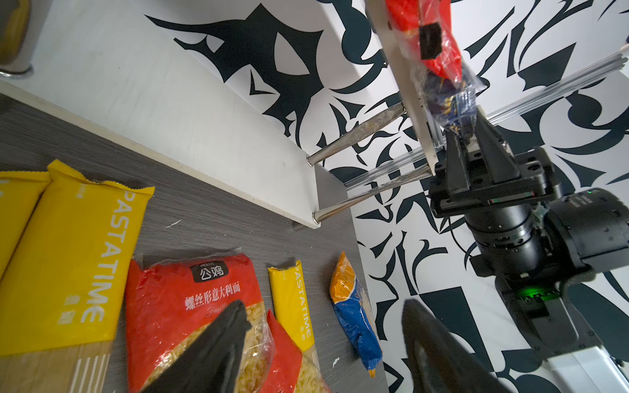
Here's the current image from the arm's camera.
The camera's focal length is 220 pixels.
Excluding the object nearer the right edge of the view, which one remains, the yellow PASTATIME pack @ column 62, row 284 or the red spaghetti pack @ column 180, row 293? The yellow PASTATIME pack.
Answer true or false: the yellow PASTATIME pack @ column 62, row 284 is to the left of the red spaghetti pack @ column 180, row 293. True.
